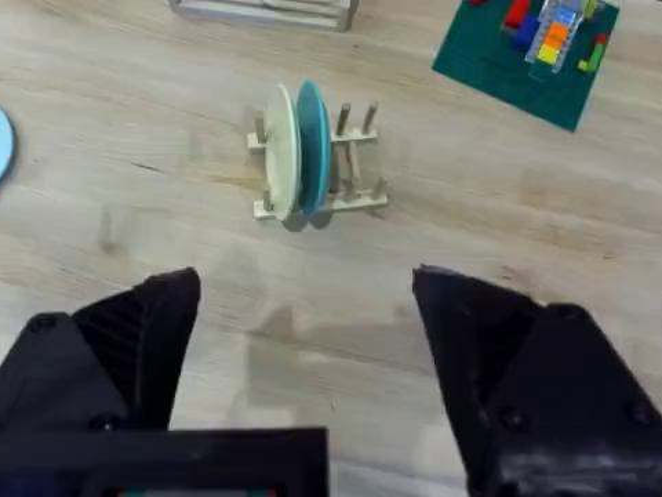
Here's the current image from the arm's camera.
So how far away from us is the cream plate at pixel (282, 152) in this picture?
Approximately 41.3 centimetres.

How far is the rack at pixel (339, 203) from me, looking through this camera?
Approximately 47.9 centimetres.

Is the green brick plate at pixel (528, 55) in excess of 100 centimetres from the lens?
No.

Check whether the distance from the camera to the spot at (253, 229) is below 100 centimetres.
Yes.

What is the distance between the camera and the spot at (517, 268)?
Approximately 49.7 centimetres.

